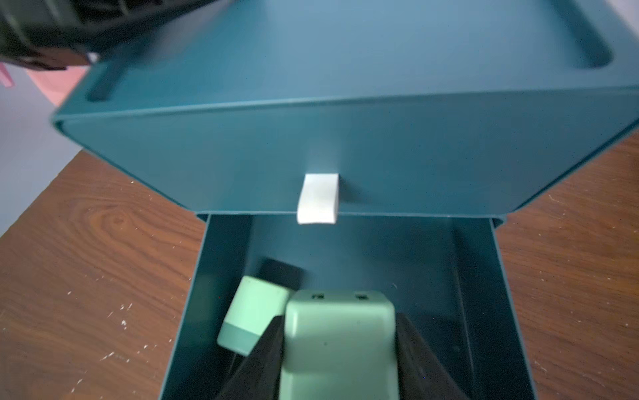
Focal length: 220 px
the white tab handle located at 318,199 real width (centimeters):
1.5
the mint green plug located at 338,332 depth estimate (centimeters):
7.8
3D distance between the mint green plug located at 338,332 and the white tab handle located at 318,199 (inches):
1.7
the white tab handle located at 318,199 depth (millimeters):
85
